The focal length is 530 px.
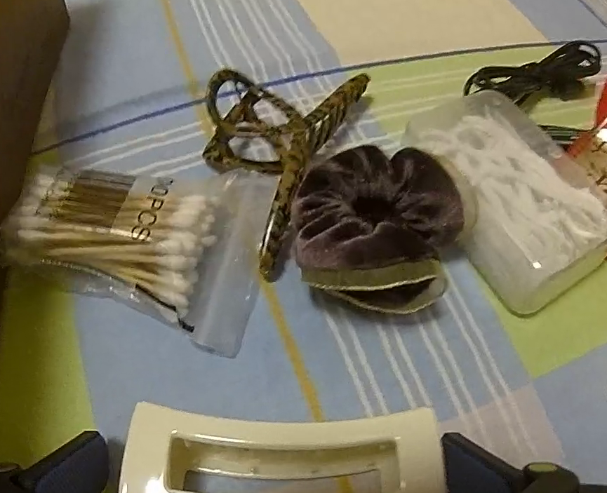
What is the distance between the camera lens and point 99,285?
177mm

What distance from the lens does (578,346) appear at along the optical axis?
6.92 inches

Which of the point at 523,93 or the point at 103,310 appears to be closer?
the point at 103,310

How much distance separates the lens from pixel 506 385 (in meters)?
0.17

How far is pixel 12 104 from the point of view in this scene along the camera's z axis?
0.19 m

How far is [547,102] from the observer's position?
0.25 metres

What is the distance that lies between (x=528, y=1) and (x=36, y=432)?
0.38m

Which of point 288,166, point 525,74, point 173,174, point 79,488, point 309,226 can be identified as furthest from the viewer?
point 525,74

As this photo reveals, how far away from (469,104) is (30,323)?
7.51 inches

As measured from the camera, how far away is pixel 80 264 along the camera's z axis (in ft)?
0.54

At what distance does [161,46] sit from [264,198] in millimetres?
120

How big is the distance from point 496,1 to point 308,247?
26.1 cm

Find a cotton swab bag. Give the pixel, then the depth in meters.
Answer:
(121, 234), 0.164 meters

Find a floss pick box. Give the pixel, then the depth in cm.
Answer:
(528,213), 17.8 cm

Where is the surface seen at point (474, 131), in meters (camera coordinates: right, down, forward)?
(0.067, -0.046, 0.195)

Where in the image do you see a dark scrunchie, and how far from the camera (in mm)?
[373, 213], 171 mm

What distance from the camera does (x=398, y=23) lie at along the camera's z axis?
11.07 inches

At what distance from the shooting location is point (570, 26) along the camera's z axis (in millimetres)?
304

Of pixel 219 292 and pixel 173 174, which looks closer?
pixel 219 292

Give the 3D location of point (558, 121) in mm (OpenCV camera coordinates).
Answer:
(133, -68, 247)
